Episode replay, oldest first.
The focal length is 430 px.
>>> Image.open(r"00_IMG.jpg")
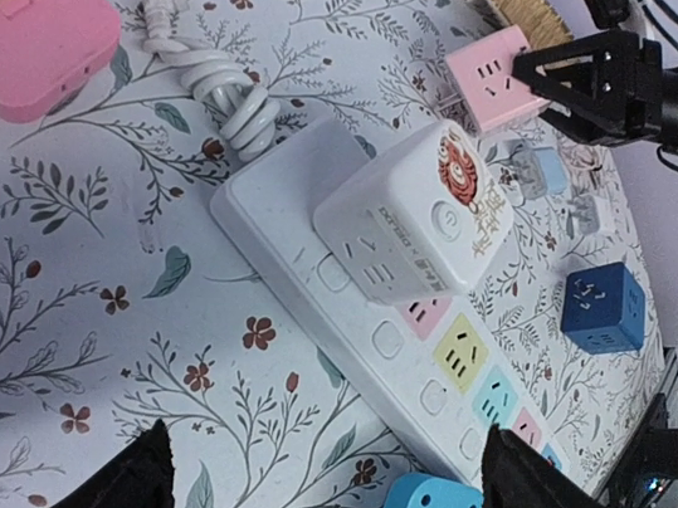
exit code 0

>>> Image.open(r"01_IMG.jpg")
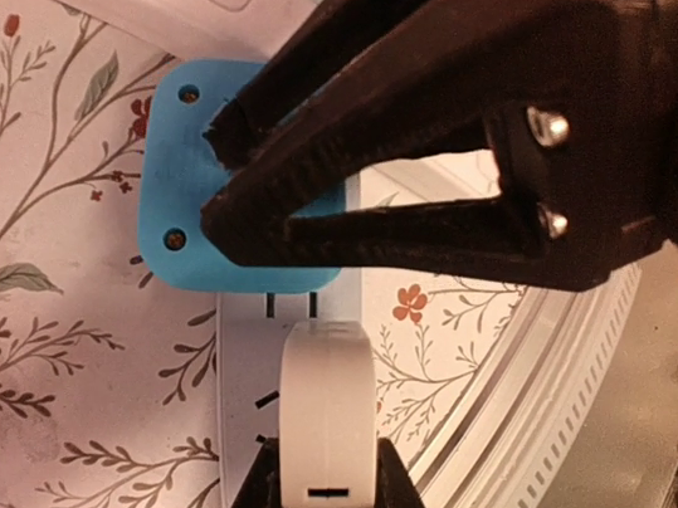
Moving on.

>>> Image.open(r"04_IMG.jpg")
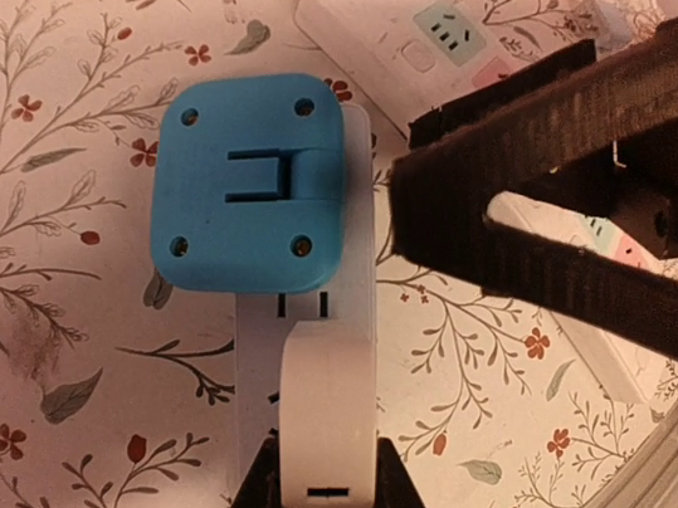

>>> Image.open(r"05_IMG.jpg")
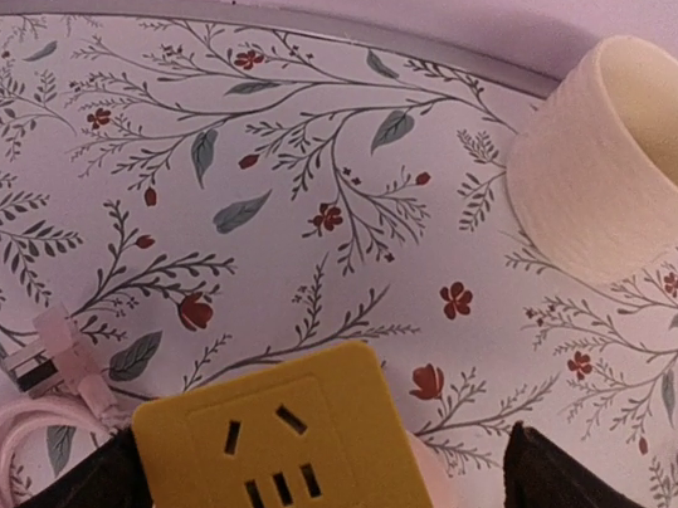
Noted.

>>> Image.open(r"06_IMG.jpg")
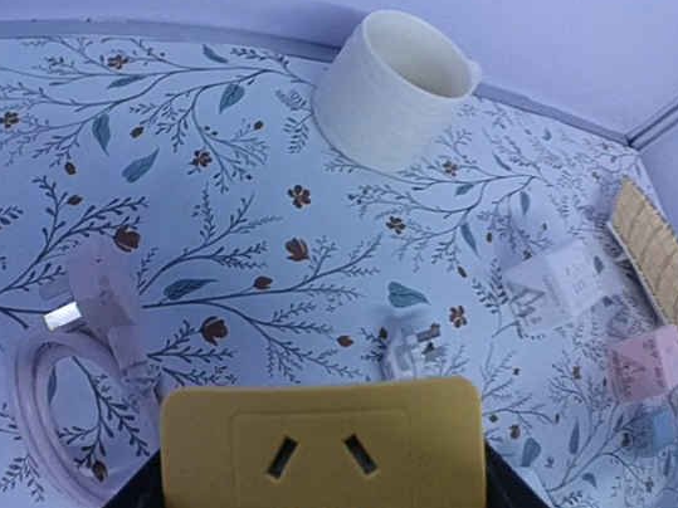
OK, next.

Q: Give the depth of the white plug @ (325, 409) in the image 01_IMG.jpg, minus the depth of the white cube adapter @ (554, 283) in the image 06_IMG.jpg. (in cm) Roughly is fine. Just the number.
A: -22
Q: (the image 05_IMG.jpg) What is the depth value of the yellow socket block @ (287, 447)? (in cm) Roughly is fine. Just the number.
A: 9
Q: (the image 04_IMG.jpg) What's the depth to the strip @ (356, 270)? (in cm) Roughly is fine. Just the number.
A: 12
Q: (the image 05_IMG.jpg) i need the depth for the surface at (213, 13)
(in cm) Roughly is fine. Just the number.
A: 24
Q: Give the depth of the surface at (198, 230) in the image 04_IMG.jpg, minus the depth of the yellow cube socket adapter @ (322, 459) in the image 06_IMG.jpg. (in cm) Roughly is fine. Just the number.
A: 5
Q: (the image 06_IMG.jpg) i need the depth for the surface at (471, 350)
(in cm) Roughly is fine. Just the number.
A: 30
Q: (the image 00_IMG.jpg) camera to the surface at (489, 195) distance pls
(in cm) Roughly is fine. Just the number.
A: 17
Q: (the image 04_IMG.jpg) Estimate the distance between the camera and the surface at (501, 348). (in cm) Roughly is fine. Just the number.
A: 21
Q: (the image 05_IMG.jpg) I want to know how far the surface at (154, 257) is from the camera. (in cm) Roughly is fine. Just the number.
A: 19
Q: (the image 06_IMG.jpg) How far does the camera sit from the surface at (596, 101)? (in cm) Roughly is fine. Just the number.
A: 52
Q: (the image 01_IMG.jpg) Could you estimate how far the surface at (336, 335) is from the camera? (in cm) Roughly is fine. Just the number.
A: 8
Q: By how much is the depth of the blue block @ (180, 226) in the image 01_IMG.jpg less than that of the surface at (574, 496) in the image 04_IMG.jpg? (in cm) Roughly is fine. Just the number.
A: 11
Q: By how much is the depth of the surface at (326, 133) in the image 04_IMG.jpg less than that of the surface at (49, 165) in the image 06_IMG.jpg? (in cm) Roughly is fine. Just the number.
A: 11
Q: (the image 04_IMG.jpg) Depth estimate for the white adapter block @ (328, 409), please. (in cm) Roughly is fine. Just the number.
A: 7
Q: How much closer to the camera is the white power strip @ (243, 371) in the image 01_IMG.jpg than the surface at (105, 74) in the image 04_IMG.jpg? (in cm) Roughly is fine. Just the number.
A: 3
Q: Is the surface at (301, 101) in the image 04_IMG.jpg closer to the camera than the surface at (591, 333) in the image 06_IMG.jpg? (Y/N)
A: Y
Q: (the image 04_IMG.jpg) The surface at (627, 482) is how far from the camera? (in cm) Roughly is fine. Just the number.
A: 23
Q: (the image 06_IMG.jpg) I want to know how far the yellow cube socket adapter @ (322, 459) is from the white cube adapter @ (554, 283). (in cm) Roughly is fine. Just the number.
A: 27
